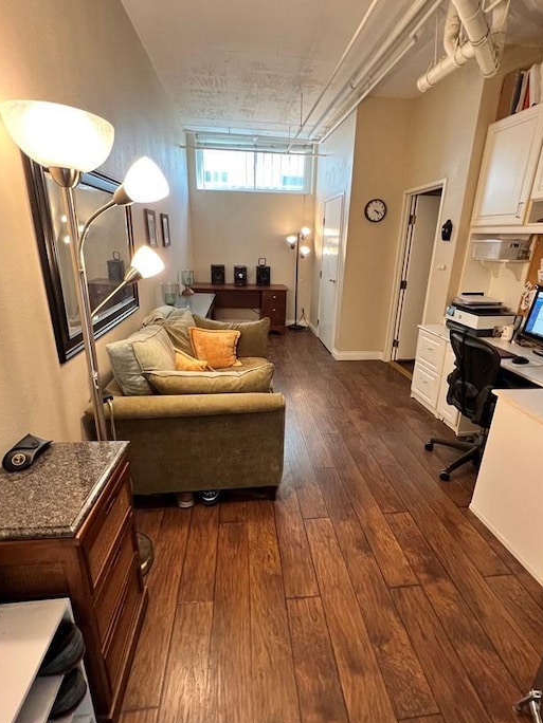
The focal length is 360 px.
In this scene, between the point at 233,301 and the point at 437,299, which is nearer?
the point at 437,299

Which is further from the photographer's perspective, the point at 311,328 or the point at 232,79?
the point at 311,328

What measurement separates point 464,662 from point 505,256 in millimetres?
2661

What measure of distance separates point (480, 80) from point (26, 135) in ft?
10.8

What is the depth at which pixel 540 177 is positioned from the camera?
237cm

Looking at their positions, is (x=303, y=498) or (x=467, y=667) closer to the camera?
(x=467, y=667)

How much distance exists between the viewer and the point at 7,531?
0.95 meters

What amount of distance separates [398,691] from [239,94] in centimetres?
490

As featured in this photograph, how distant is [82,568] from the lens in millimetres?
988

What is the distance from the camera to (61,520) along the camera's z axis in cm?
98

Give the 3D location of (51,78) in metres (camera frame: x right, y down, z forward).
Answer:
(-0.93, -1.20, 1.60)

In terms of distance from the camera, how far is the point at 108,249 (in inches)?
91.9

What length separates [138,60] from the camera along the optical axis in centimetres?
293

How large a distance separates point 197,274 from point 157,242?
8.81 ft

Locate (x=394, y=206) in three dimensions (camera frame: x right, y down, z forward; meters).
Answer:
(1.45, -1.81, 4.25)

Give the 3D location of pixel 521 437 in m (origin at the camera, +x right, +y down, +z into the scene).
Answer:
(1.23, 0.37, 1.75)

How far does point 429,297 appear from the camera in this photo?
3.67 metres

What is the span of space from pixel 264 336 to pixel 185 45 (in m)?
2.45

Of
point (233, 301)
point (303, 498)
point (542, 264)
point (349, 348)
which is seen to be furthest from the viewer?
point (233, 301)

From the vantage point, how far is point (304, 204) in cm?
607

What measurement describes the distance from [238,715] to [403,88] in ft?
15.8

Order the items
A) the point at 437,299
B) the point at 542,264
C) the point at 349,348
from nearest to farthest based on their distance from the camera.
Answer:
the point at 542,264, the point at 437,299, the point at 349,348

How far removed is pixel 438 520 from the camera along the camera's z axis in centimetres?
203
